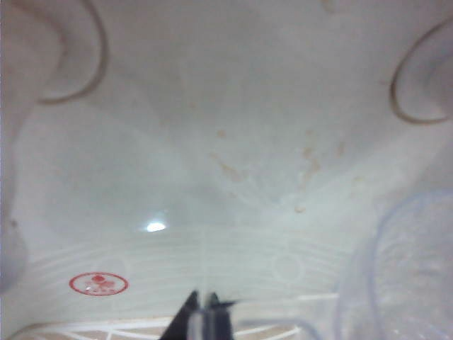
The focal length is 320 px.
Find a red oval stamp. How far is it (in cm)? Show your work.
Position in the image: (98, 284)
Edges: (69, 284), (128, 284)
Span in pixels = 128 − 69 = 59 px
True span ≈ 2.7 cm
Distance = focal length × true span ÷ span in pixels = 320 × 2.7 ÷ 59 = 14.6 cm
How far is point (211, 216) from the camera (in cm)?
12.0
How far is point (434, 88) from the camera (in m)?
0.087
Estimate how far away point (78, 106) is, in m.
0.081
